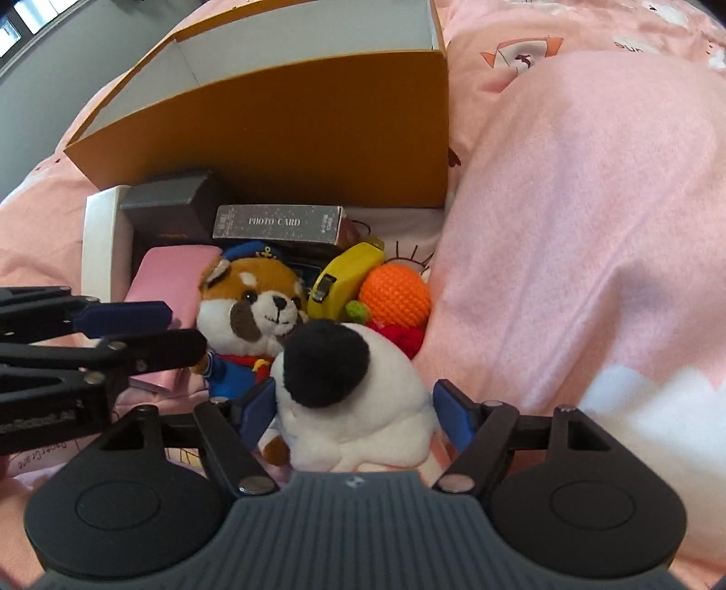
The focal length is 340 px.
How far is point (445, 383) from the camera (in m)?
0.122
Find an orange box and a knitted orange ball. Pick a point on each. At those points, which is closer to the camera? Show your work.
Orange box: at (318, 101), depth ≈ 15.8 cm
Knitted orange ball: at (394, 292), depth ≈ 18.9 cm
Comparison: 15.8 < 18.9
Closer: orange box
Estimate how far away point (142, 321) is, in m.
0.122
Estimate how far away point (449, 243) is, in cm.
18.7
